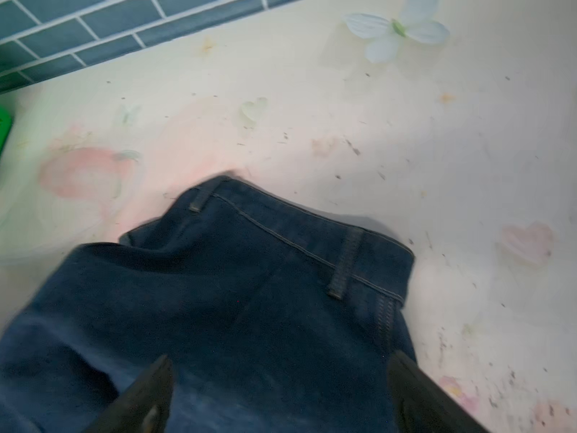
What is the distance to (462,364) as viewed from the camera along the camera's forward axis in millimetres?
198

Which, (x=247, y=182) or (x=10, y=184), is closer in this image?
(x=247, y=182)

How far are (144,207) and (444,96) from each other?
359mm

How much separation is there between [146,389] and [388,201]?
232mm

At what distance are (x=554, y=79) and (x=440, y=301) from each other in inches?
9.01

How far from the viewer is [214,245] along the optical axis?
0.231m

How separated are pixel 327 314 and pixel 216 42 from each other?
370mm

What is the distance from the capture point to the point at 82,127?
0.357 metres

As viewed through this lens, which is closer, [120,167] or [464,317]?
[464,317]

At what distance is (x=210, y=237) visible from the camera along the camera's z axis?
9.26 inches

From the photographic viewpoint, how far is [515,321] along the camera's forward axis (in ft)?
0.660

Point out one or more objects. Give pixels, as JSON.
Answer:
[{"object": "denim", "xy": [224, 319]}]

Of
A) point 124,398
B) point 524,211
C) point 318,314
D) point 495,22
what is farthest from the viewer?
point 495,22

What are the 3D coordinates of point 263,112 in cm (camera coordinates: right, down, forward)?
(-3.2, -11.9, 30.1)

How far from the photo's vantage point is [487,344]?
7.86 inches

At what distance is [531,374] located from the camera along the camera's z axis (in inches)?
7.48

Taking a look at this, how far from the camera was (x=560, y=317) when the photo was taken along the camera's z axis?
197mm

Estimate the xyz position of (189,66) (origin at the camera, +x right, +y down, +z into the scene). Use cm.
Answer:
(-14.3, -20.0, 34.7)
